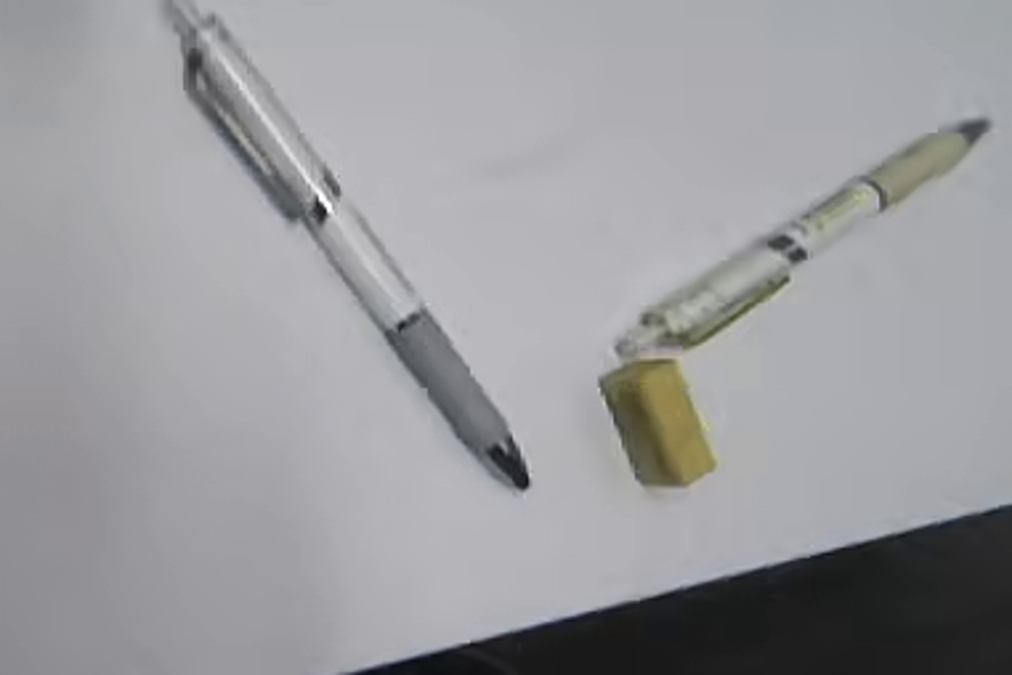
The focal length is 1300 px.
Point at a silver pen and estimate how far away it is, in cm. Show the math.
Position in the image: (224, 83)
Endpoints: (165, 6), (527, 488)
Size in the image = √((527 − 165)² + (488 − 6)²) = 603 px
Physical size ≈ 14.2 cm
Distance = focal length × physical size / size in the image = 1300 × 14.2 / 603 = 30.6 cm
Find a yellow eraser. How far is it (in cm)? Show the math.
Position in the image: (649, 397)
Endpoints: (634, 361), (683, 485)
Size in the image = √((683 − 634)² + (485 − 361)²) = 133 px
Physical size ≈ 3.4 cm
Distance = focal length × physical size / size in the image = 1300 × 3.4 / 133 = 33.2 cm
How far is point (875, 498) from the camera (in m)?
0.380
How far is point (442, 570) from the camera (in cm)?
32.4
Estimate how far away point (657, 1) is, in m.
0.354
